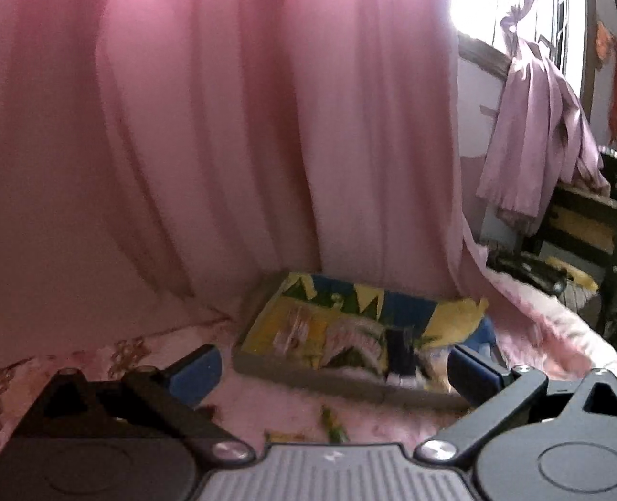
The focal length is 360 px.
Prompt: At what distance from the camera does the surface at column 211, row 247 appear? Give it in cm. Roughly is fine. Tell me briefly.
Response: The camera is 52 cm from the surface at column 211, row 247.

Prompt: Range to the shallow grey box @ column 285, row 372? Give it in cm. Roughly is fine. Tell me briefly.
Response: Close to 39 cm.

Prompt: What's the distance from my viewpoint to the pink curtain @ column 213, row 122? Give it in cm. Roughly is fine. Tell me briefly.
Response: Estimated at 47 cm.

Prompt: What distance is there between the shallow grey box @ column 285, row 372 and the pink curtain @ column 213, row 122? Give it in cm. Roughly is fine. Tell me briefly.
Response: Around 35 cm, point to point.

